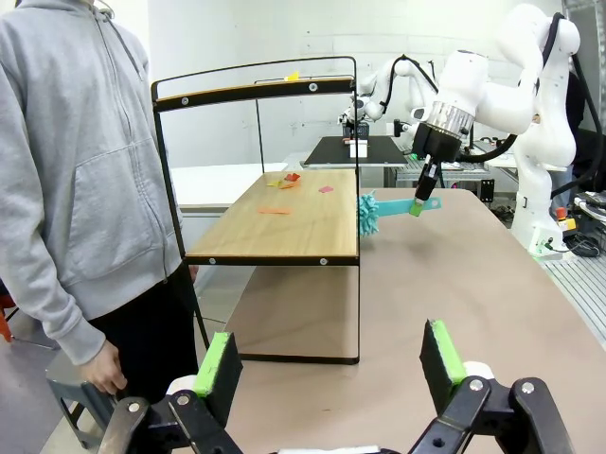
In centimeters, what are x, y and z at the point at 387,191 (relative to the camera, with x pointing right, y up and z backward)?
(25.2, 17.3, -107.9)

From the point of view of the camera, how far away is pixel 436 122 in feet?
1.872

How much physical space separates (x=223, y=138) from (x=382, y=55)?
1.786 m

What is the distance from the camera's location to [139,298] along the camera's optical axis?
1.982 feet

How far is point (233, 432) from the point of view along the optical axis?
0.334 meters

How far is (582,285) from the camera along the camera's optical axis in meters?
0.731

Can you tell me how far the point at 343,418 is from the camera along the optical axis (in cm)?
34.5

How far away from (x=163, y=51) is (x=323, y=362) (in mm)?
2114

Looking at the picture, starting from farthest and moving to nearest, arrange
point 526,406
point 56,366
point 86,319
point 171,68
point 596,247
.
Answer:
1. point 171,68
2. point 56,366
3. point 596,247
4. point 86,319
5. point 526,406

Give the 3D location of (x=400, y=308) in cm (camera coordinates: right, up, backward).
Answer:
(14.3, -10.2, -52.3)

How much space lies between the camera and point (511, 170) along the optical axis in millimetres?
1859

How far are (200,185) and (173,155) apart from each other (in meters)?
0.867

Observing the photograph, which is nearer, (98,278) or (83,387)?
(98,278)

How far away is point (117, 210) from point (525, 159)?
102.2 cm

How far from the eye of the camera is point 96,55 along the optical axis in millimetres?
433

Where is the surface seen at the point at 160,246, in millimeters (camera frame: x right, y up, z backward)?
(-284, -3, -608)

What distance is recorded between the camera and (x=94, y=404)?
93.4cm

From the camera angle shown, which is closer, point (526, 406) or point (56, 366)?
point (526, 406)

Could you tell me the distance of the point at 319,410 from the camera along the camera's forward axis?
359mm

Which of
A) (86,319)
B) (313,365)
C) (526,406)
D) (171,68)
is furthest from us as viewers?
(171,68)

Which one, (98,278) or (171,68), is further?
(171,68)

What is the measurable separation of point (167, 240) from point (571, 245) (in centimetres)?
117.4

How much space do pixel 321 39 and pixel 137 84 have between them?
3068 mm
